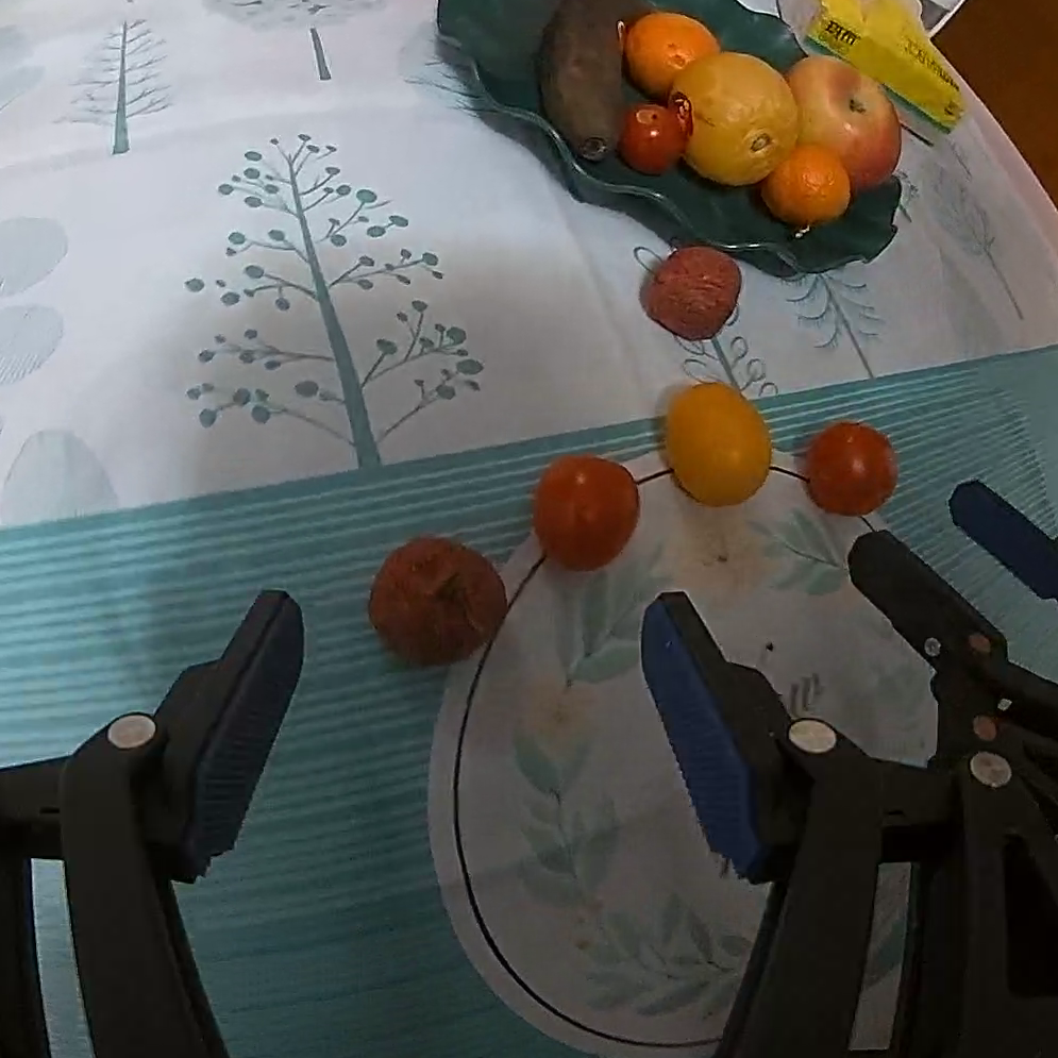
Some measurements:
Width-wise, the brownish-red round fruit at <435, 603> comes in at 3.0 centimeters.
